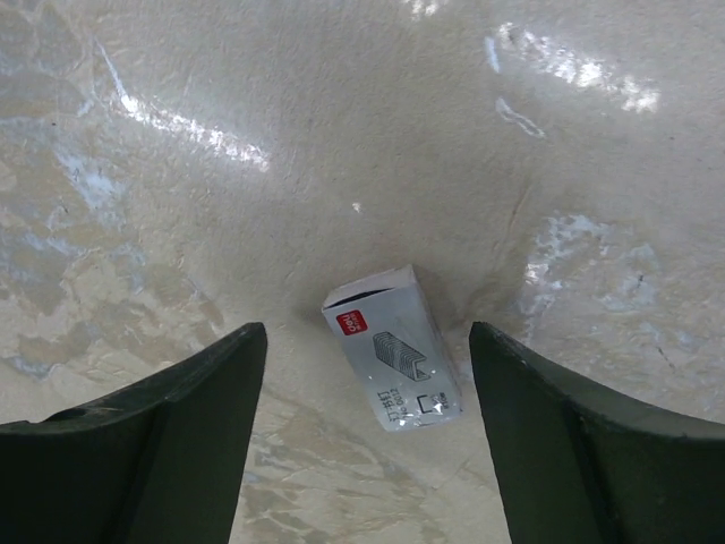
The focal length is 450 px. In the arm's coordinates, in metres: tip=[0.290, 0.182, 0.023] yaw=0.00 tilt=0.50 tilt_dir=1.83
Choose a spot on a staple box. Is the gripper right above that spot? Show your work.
Staple box: at (391, 363)
Going straight down, the gripper lands at: (367, 332)
Offset right in the image ≈ 0.008 m
Offset up in the image ≈ -0.010 m
Image right, in the arm's axes = (cos(yaw), sin(yaw)) = (cos(0.00), sin(0.00)) = (1.000, 0.000)
Image up, in the arm's axes = (-sin(yaw), cos(yaw)) = (0.000, 1.000)
Move = offset right × image right + offset up × image up = 0.008 × (1.000, 0.000) + (-0.010) × (0.000, 1.000) = (0.008, -0.010) m
New position = tip + move = (0.290, 0.182) + (0.008, -0.010) = (0.298, 0.172) m
Length of the move = √(0.008² + (-0.010)²) = 0.013 m
Lined up (within 0.02 m)? 0.013 < 0.02, so yes
